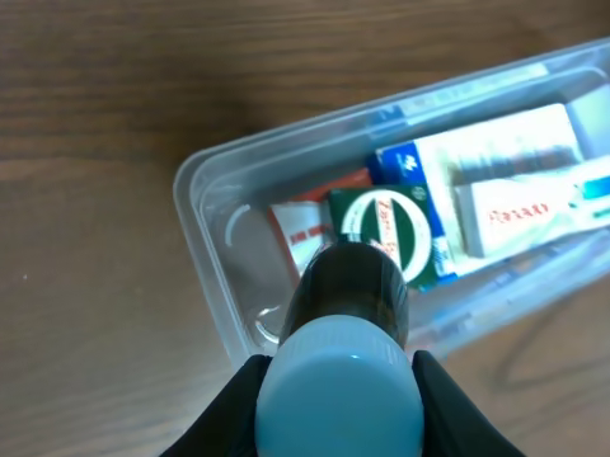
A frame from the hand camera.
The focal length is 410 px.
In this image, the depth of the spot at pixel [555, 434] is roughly 317 millimeters.
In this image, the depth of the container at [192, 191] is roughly 190 millimeters.
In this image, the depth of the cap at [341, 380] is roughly 74 millimeters.
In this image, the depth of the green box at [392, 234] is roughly 244 millimeters.
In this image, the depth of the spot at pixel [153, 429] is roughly 262 millimeters.
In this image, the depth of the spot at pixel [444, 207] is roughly 290 millimeters.
